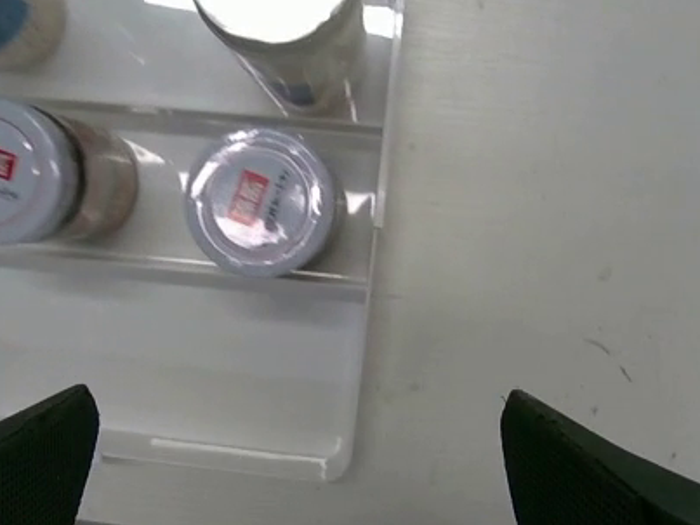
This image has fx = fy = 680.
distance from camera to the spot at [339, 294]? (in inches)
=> 14.8
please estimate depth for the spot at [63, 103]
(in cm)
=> 36.9
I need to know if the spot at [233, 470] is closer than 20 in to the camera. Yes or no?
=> yes
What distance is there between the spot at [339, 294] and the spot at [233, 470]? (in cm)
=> 11.7
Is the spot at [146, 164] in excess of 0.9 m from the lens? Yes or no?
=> no
